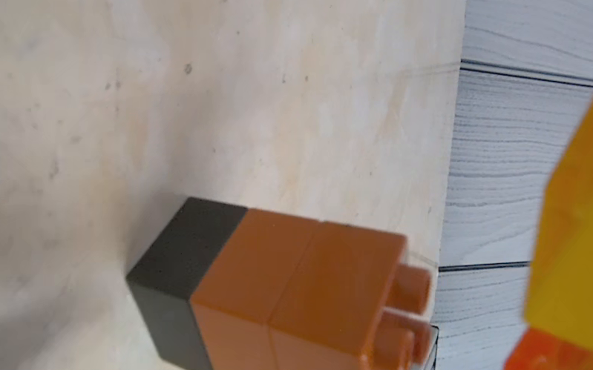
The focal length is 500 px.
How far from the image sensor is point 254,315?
0.10 metres

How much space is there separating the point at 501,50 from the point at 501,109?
5.6 centimetres

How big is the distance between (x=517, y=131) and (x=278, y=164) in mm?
454

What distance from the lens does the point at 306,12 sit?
19.0 centimetres

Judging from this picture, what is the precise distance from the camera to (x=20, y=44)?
7.6 cm

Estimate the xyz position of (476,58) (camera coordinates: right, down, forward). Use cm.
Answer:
(17.1, -12.1, 57.3)

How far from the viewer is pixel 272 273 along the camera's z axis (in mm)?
110

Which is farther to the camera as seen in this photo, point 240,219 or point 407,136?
point 407,136

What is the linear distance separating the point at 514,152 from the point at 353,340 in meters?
0.53

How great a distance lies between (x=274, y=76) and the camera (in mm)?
172

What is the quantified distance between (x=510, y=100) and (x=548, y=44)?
5.6 cm

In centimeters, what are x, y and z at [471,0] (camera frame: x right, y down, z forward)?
(16.4, -17.4, 56.0)

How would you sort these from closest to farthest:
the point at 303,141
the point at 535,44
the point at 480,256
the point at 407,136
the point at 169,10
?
the point at 169,10
the point at 303,141
the point at 407,136
the point at 535,44
the point at 480,256

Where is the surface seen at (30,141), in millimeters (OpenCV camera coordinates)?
(-48, -7, 81)

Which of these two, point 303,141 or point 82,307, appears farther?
point 303,141

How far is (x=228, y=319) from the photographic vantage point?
10.4 centimetres

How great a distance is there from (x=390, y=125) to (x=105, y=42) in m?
0.26

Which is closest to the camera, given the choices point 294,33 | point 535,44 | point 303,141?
point 294,33

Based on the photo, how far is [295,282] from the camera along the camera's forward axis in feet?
0.35

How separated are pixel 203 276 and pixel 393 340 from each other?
0.130ft

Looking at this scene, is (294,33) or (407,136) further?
(407,136)

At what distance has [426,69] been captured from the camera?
408mm

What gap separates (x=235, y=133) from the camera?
152mm
